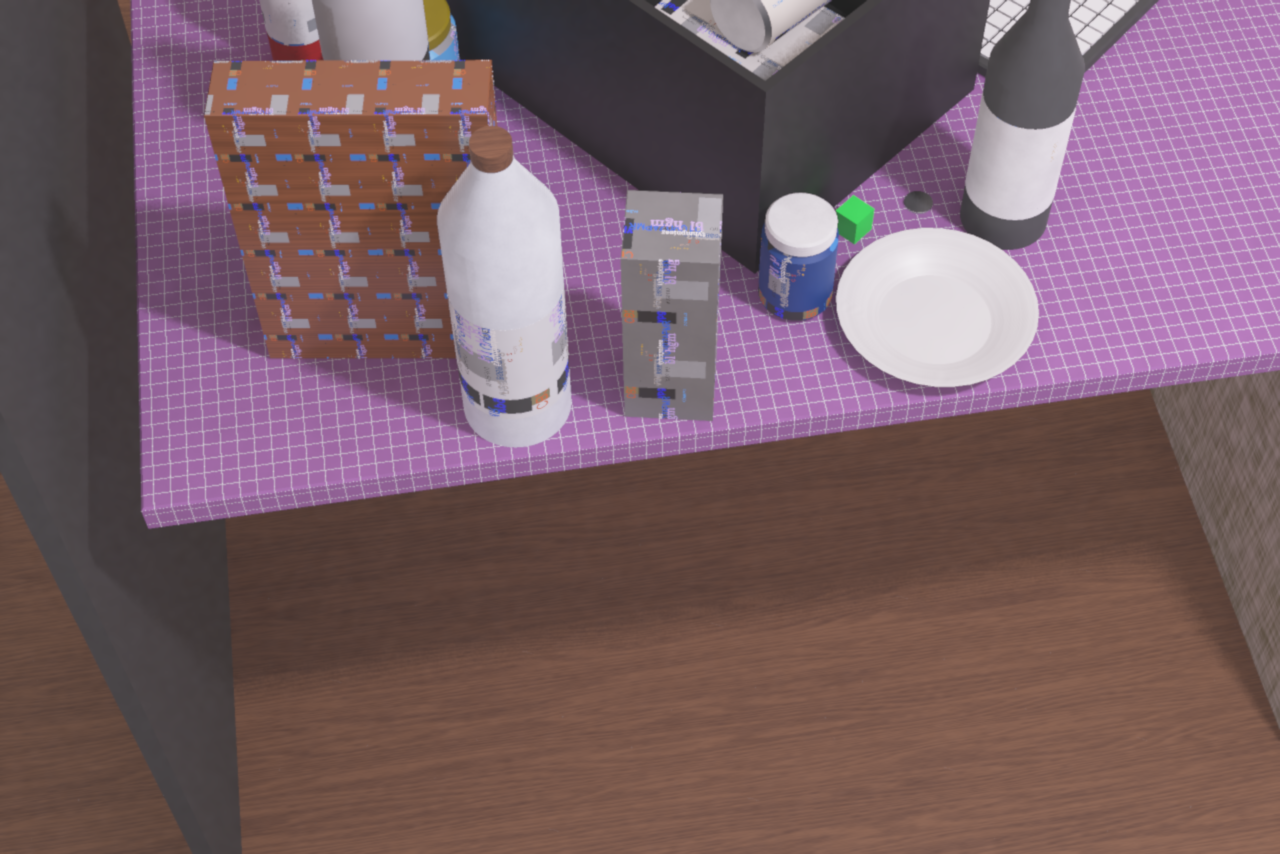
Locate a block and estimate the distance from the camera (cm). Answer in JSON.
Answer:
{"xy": [854, 219], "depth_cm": 168.5}

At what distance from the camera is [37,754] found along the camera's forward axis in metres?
2.362

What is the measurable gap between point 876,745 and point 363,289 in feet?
3.482

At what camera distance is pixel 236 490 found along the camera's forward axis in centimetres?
156.6

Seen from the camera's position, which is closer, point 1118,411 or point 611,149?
point 611,149

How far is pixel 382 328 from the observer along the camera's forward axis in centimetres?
160.4

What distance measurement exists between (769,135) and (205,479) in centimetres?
52.5

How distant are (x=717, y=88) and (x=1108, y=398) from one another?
1253 millimetres

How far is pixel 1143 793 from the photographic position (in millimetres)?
2321

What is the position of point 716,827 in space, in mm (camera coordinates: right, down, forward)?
(89, 468, 2301)

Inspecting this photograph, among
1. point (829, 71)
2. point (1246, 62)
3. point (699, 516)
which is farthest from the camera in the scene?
point (699, 516)

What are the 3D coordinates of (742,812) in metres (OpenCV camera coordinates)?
(0.120, 0.452, 2.311)

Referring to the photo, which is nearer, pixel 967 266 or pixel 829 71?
pixel 829 71

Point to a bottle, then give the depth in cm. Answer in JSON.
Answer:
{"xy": [506, 295], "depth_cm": 142.6}

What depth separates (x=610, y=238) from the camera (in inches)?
67.36

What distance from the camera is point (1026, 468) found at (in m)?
2.582

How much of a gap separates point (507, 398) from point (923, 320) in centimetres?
36.7

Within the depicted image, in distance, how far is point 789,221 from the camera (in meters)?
1.589

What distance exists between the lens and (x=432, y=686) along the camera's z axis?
2409 millimetres
